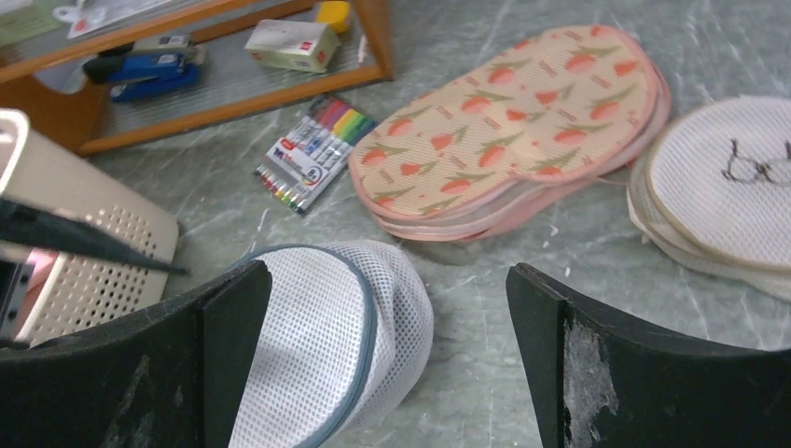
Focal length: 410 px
Query: Where along the depth axis is the laundry bag at [506, 139], counting from the camera? In centimetres, please. No need to be exact. Just the number.
Result: 39
Query: How long is the laundry bag at [506, 139], as best you can tell? In centimetres, please. No need to be exact. Just the number.
Result: 31
